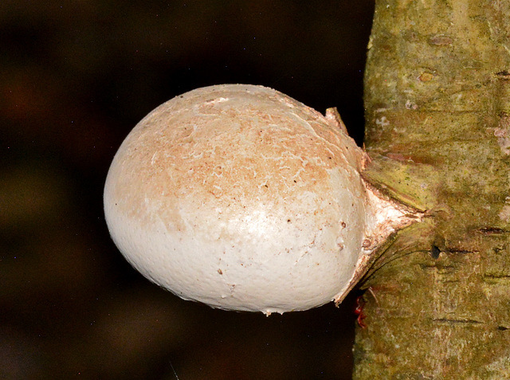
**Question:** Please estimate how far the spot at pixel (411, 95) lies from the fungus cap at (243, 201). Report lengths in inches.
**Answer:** 2.0 in

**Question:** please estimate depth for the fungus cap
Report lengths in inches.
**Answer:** 6.2 in

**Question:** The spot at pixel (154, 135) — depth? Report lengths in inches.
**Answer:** 6.7 in

